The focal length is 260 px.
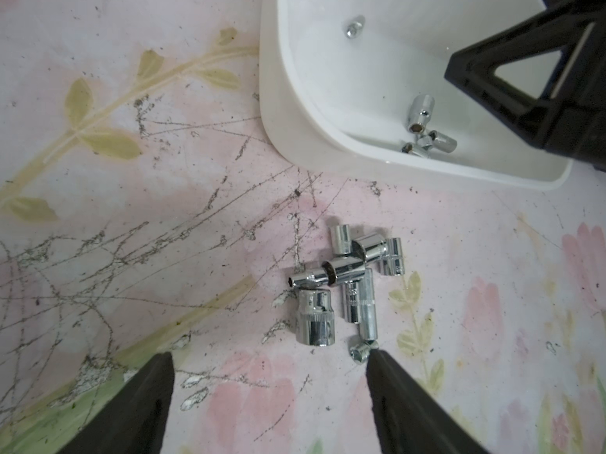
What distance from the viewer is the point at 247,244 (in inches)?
6.36

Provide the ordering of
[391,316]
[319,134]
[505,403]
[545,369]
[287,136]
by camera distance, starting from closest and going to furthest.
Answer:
[319,134], [287,136], [391,316], [505,403], [545,369]

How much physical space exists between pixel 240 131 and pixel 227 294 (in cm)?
9.7

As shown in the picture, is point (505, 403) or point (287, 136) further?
point (505, 403)

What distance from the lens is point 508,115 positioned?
174mm

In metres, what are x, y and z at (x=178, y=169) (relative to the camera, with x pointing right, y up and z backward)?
(-0.074, 0.032, -0.147)

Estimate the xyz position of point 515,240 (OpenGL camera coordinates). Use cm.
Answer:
(20.6, -1.2, -28.9)

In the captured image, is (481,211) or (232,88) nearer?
(232,88)

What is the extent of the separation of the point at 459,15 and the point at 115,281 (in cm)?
30.0

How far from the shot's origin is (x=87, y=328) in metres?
0.119

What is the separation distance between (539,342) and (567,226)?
0.136 meters

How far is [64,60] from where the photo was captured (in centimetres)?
12.4

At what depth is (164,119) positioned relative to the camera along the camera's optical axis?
0.477ft

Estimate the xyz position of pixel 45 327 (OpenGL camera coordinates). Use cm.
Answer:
(-12.2, -4.5, -11.1)

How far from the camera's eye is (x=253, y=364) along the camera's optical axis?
156mm

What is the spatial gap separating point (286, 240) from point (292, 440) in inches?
4.43

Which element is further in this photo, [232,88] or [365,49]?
[365,49]

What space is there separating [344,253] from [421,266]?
8.0cm

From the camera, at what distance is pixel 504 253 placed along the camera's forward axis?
27.9cm

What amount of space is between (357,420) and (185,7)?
0.912 feet

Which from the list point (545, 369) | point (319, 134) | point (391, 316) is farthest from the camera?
point (545, 369)

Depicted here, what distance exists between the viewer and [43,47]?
0.393 feet

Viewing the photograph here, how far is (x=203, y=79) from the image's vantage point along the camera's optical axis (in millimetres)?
159
